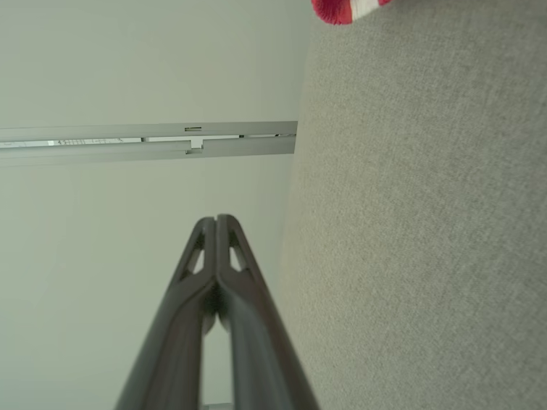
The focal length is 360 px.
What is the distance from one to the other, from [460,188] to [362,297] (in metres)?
0.120

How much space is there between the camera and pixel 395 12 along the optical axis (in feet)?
0.733

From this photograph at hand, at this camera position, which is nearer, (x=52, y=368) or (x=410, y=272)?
(x=410, y=272)

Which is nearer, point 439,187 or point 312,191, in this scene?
point 439,187

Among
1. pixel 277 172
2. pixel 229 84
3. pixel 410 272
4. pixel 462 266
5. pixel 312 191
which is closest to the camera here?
pixel 462 266

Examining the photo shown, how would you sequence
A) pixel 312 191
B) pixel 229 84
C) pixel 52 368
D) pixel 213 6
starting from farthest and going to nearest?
pixel 52 368, pixel 229 84, pixel 213 6, pixel 312 191

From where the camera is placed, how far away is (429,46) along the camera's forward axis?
0.649 ft

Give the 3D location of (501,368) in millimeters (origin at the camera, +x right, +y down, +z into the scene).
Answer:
(96, 70, 170)

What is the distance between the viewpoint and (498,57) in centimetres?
16.1

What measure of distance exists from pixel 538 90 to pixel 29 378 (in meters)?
1.333

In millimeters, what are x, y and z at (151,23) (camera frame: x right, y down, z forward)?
(-214, -325, 601)

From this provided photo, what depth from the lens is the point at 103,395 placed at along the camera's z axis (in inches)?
43.65

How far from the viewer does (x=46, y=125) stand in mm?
637

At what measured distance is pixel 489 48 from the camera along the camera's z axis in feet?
0.541

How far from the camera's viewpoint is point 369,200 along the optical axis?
26.2 cm

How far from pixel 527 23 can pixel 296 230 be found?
0.313 meters

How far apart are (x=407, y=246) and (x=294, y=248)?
0.738 feet

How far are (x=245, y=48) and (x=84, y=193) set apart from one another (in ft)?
1.493

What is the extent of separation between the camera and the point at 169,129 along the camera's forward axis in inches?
27.80

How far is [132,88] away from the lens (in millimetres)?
650

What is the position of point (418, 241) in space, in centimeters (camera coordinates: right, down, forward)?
(7.9, 2.0, 21.5)

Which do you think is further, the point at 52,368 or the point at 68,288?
the point at 52,368

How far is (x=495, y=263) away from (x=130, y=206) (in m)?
0.732
